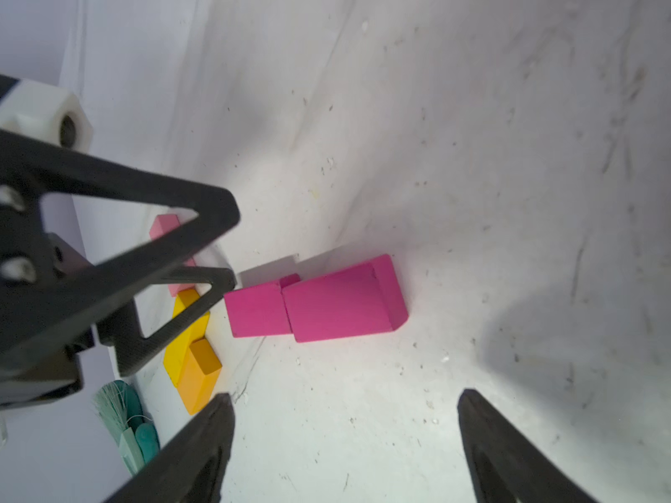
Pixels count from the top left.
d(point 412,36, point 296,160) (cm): 8
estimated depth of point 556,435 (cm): 10
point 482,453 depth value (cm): 8
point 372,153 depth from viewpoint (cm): 12
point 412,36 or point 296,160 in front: point 412,36
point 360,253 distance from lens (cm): 14
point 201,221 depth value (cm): 12
